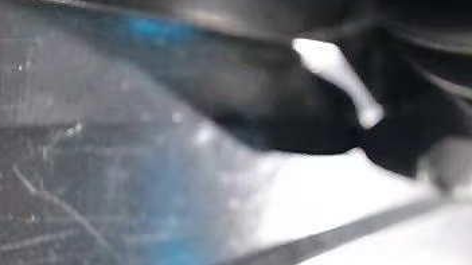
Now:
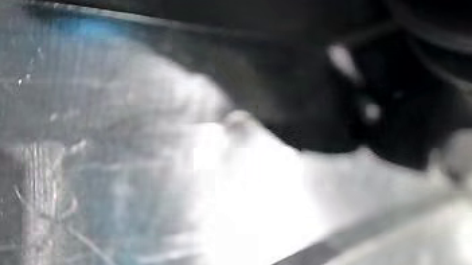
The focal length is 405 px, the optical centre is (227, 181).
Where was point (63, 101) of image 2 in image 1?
moved
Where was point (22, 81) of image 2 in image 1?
moved
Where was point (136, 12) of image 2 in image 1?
moved
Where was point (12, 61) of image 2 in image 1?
moved
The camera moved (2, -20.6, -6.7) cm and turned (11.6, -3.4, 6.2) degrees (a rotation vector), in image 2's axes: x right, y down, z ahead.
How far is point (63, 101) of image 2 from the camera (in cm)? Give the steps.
Same point in image 1: it moved, so can't triangulate
Estimated depth: about 6.6 cm
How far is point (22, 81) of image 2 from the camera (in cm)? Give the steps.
Same point in image 1: it moved, so can't triangulate
Estimated depth: about 6.2 cm
